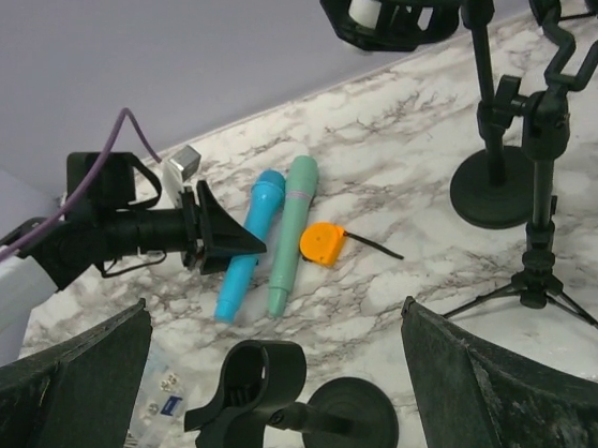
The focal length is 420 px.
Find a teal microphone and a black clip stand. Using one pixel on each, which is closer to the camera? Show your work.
Teal microphone: pixel (302, 177), depth ≈ 59.8 cm
Black clip stand: pixel (347, 423), depth ≈ 45.2 cm
Comparison: 45.2 < 59.8
Closer: black clip stand
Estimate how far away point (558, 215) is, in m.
0.461
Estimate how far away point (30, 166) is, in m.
0.889
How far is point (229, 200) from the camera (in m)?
0.702
